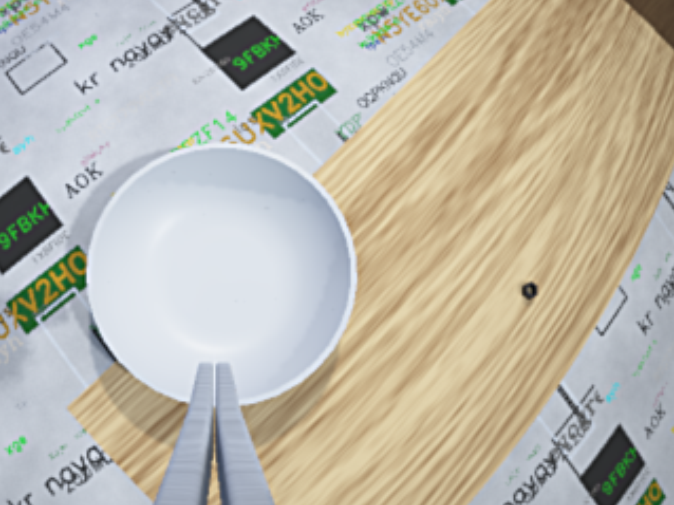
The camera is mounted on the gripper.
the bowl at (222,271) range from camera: 11 inches
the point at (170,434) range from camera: 10 inches
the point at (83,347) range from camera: 10 inches
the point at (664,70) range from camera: 16 inches
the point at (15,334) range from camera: 10 inches
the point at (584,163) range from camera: 14 inches
